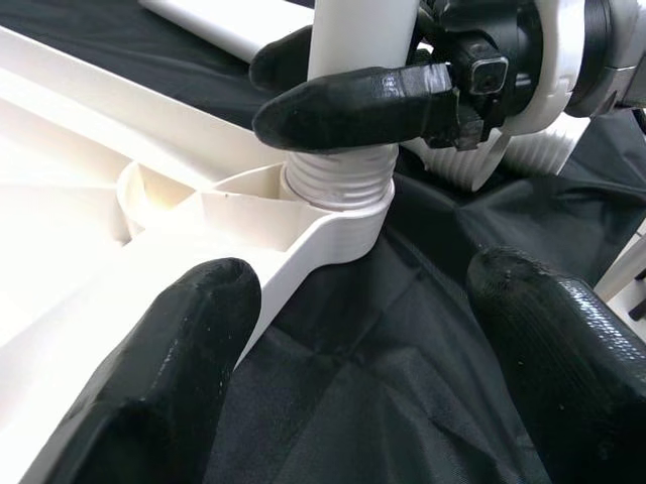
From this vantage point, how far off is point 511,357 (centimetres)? 8.0
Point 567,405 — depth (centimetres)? 6.4
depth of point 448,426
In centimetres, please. 14.9
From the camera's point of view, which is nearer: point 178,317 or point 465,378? point 178,317
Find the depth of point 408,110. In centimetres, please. 13.4
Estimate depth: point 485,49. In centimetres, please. 13.2
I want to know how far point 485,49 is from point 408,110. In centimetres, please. 3.1
